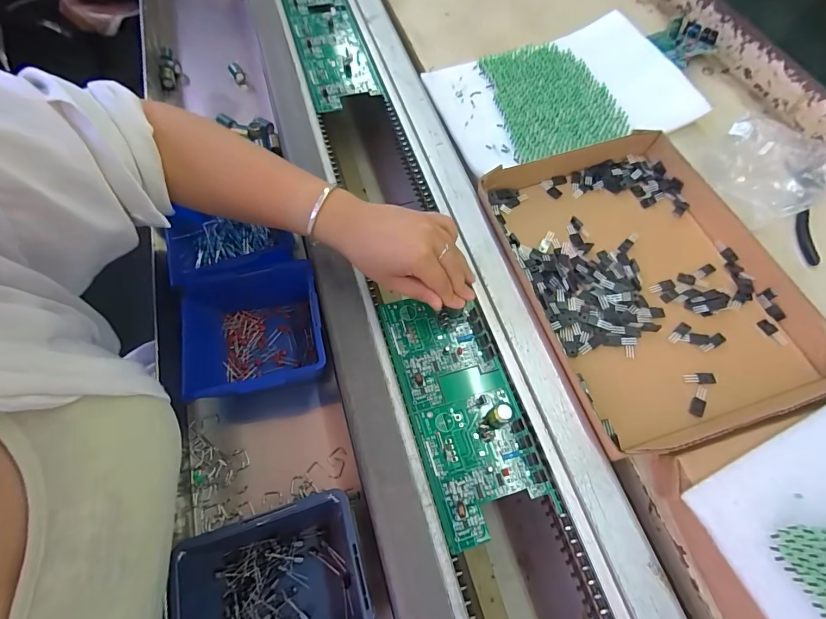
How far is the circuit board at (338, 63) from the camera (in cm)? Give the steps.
Edge pixels: (301, 0), (338, 110)
Physical size ≈ 17.0 cm
Apparent size = sqrt((338 - 301)^2 + (110 - 0)^2) = 116 px
Focal length ≈ 390 px
Depth = focal length * physical size / apparent size = 390 * 17.0 / 116 = 57.2 cm
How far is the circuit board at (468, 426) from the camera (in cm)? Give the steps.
Edge pixels: (395, 301), (486, 542)
Physical size ≈ 22.5 cm
Apparent size = sqrt((486 - 395)^2 + (542 - 301)^2) = 258 px
Depth = focal length * physical size / apparent size = 390 * 22.5 / 258 = 34.0 cm
